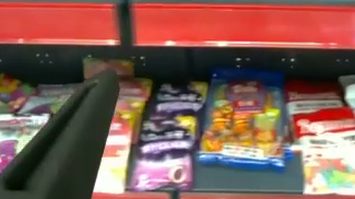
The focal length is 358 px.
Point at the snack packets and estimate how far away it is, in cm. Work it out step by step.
Position in the image: (244, 130)
Opposite edges: (205, 114), (286, 123)
Size in pixels = √((286 − 205)² + (123 − 114)²) = 81 px
Physical size ≈ 16.5 cm
Distance from the camera = focal length × physical size ÷ size in pixels = 358 × 16.5 ÷ 81 = 72.9 cm
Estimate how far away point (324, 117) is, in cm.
70.4
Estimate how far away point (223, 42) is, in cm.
34.6
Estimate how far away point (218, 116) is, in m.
0.721
